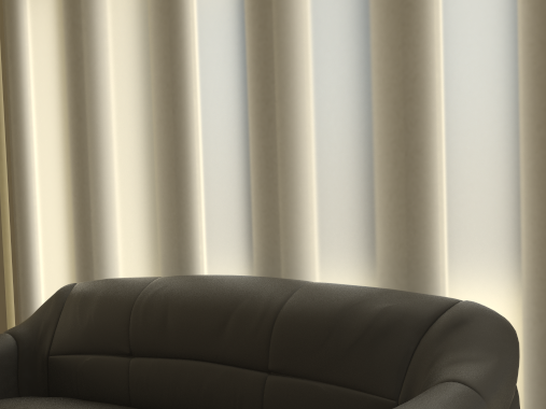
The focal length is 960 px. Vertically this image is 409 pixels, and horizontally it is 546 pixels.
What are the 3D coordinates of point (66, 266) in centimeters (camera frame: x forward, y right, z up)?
(452, -99, -30)

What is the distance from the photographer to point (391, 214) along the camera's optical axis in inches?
134

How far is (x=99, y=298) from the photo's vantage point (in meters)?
3.83

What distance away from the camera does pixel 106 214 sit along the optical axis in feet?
14.2

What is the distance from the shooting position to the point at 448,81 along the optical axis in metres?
3.27

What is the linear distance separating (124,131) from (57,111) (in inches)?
18.8

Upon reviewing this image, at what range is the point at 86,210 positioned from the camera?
4.41m

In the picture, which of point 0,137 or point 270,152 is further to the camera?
point 0,137

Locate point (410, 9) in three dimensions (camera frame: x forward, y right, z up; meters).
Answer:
(3.35, 0.46, 0.66)

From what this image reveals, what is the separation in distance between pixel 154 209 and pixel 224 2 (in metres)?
0.92

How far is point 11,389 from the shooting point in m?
3.90

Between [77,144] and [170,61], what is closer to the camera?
[170,61]

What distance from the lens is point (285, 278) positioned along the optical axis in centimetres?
371

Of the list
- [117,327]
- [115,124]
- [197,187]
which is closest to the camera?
[117,327]

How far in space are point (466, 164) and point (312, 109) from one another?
0.65 m

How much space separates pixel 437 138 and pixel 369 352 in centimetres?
78

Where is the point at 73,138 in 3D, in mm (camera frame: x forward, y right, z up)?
(4447, -935, 313)

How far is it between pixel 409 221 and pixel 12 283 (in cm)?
241

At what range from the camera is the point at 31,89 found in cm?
463

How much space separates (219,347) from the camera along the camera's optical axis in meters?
3.36

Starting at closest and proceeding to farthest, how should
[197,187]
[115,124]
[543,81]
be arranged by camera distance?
[543,81] → [197,187] → [115,124]

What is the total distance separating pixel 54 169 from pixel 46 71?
47cm

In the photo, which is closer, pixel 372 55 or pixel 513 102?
pixel 513 102
